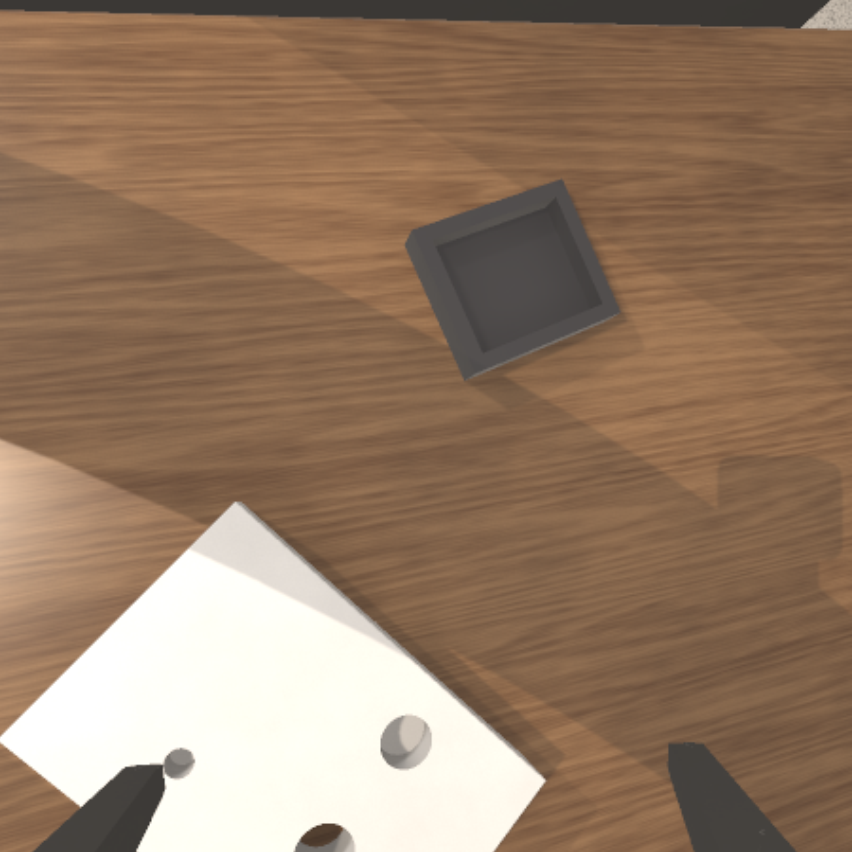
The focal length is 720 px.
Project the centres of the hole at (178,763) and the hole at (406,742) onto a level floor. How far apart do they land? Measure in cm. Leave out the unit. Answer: 8.8
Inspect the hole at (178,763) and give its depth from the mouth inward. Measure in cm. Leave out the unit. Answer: 1.6
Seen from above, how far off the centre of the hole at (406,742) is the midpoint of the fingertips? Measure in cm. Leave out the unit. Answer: 7.1
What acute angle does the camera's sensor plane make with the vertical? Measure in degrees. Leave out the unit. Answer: 78
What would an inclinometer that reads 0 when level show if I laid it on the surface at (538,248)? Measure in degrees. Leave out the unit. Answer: 0
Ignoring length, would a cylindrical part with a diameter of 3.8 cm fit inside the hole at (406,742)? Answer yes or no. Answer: no
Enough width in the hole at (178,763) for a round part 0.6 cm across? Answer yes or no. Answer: yes
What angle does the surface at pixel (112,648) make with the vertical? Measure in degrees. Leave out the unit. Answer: 90
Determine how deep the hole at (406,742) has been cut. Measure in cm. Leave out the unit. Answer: 1.8
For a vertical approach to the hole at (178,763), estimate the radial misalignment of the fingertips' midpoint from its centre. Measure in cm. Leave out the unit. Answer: 8.3
